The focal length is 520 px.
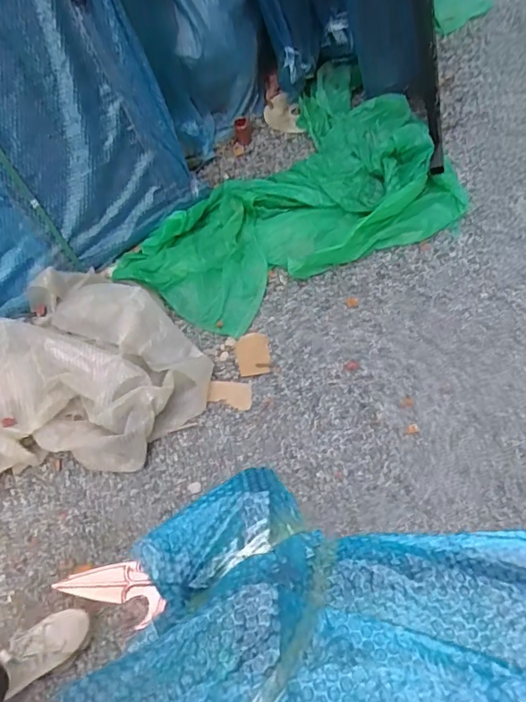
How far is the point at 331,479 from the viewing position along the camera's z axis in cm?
124.4

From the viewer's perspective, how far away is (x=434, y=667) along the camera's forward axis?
0.420 metres

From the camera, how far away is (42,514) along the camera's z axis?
1.210 meters

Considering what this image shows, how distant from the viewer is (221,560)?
1.766 feet

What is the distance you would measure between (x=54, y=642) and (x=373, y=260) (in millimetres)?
1283

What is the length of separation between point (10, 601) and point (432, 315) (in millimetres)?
1286

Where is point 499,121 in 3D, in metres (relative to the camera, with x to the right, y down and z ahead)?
(0.918, -0.891, 2.005)

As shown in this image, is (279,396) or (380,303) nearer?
(279,396)

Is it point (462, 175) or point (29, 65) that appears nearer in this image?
point (29, 65)

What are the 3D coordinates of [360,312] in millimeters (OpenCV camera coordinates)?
(284, -114, 1509)

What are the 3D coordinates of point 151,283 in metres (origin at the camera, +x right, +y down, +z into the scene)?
(-0.323, -0.196, 1.497)

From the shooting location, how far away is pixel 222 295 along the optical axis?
1.508 metres

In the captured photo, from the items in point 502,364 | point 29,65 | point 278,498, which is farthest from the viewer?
point 502,364

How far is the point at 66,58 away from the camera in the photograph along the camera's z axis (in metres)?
1.268

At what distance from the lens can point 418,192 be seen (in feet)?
5.438

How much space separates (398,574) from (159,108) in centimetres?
142.8

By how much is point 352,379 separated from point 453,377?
0.890ft

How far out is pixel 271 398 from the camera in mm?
1352

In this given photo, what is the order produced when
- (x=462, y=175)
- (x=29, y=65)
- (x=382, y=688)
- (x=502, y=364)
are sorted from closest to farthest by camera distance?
1. (x=382, y=688)
2. (x=29, y=65)
3. (x=502, y=364)
4. (x=462, y=175)

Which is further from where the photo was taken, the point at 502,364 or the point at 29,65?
the point at 502,364

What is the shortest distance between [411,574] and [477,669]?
4.45 inches

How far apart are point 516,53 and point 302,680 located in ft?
8.724

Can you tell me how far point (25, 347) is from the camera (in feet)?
4.174
